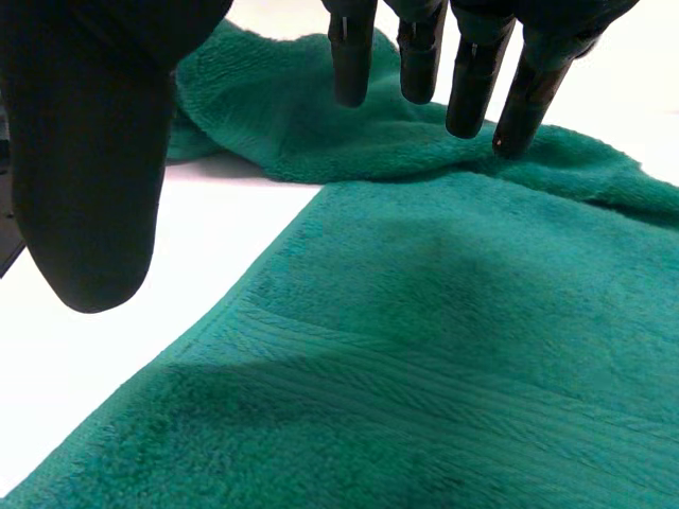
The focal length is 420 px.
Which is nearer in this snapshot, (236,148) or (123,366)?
(123,366)

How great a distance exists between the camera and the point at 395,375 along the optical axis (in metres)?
0.144

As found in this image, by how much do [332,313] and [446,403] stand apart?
0.054 meters

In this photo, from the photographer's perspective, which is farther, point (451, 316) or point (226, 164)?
point (226, 164)

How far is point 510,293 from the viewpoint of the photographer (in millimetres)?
176

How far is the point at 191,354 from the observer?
0.498ft

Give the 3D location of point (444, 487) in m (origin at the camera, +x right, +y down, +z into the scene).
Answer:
(0.030, 0.066, 0.116)

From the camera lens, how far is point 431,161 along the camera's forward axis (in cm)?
26.3

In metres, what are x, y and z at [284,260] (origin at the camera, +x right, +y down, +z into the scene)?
(-0.024, 0.004, 0.195)

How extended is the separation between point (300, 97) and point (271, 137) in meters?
0.032

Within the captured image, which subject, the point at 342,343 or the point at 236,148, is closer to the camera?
the point at 342,343

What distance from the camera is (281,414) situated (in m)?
0.134

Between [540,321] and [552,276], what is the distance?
0.107 ft

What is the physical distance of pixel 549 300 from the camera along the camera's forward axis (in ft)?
0.567

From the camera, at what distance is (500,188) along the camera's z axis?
0.252m

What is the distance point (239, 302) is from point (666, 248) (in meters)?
0.210

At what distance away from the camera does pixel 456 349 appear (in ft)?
0.500

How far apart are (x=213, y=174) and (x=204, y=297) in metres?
0.111

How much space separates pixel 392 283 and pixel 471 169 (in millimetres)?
130

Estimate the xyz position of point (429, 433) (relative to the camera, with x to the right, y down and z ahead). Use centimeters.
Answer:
(2.9, 5.6, 12.8)

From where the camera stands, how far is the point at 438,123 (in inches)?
11.60
